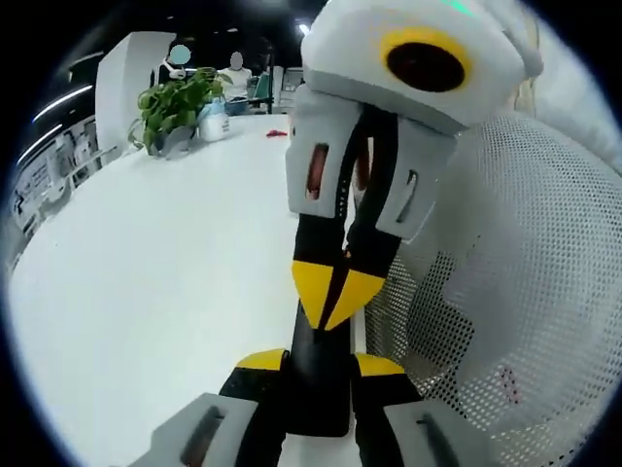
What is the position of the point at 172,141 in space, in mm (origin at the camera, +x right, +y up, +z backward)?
(-415, 303, -392)

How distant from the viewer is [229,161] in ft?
1.27

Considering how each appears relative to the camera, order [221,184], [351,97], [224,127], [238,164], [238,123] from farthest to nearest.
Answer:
[238,123] > [224,127] > [238,164] > [221,184] > [351,97]

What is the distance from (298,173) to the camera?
9.4 cm

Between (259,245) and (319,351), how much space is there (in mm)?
128

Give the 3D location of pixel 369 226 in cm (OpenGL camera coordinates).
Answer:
(2.5, 1.3, -10.4)

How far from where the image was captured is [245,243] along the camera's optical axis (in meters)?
0.20

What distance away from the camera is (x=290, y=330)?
14.0cm

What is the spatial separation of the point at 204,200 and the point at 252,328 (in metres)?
0.22

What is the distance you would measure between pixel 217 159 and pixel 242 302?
40.8 cm

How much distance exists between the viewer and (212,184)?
0.987 ft

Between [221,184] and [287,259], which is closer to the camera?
[287,259]

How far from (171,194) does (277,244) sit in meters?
0.24

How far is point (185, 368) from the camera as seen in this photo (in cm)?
10.2

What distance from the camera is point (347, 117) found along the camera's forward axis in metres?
0.08

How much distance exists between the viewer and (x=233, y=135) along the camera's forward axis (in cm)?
61.9

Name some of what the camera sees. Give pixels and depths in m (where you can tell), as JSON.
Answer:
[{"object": "broad white table", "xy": [146, 272]}, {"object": "potted plant", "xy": [173, 107]}, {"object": "black remote control", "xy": [319, 389], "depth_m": 0.094}]

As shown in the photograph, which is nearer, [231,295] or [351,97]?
[351,97]
